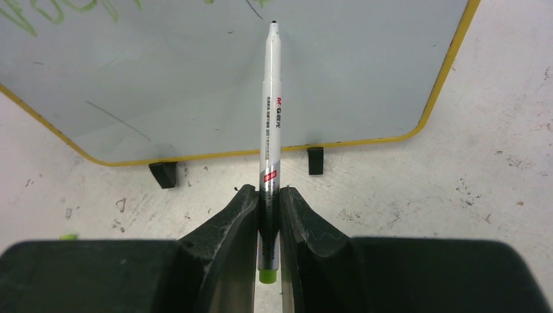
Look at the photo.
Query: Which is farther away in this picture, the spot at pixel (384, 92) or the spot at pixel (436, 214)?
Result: the spot at pixel (436, 214)
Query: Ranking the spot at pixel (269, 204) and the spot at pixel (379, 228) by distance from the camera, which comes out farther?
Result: the spot at pixel (379, 228)
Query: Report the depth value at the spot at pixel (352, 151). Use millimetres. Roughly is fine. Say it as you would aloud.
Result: two hundred sixty-four millimetres
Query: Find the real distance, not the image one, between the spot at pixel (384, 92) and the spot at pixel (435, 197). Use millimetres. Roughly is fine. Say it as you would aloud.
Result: one hundred sixteen millimetres
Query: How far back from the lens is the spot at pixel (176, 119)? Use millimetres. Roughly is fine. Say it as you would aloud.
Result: two hundred eighteen millimetres
